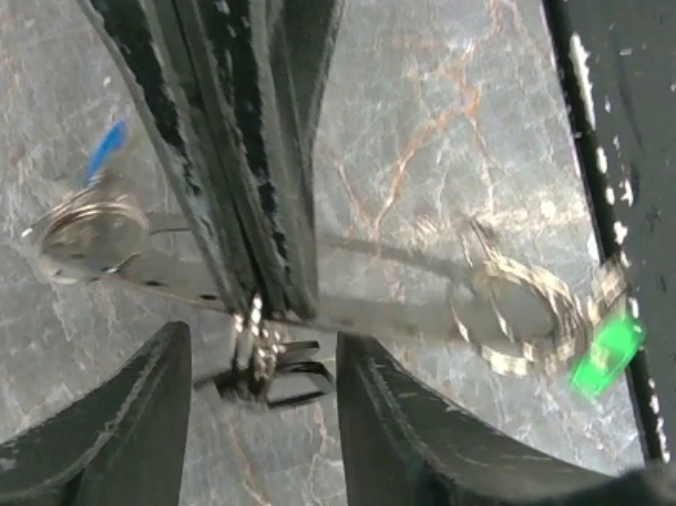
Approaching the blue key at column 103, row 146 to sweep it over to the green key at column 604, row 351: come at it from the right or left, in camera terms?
left
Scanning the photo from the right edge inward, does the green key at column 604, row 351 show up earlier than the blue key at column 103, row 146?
yes
